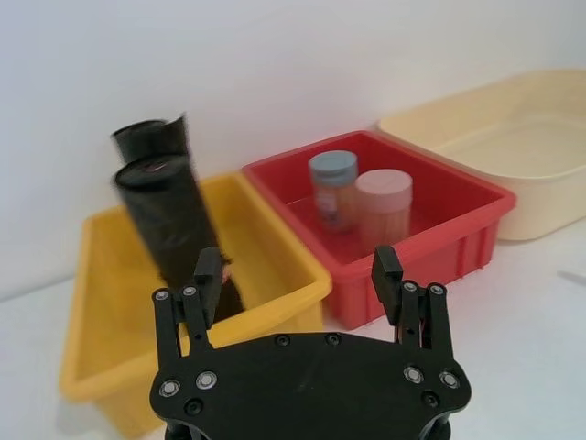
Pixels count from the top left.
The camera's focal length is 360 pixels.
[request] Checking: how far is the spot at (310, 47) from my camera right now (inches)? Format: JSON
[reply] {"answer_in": 17.6}
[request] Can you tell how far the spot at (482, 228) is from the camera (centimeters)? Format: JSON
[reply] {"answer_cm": 31.9}
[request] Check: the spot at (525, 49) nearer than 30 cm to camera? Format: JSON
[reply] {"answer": false}
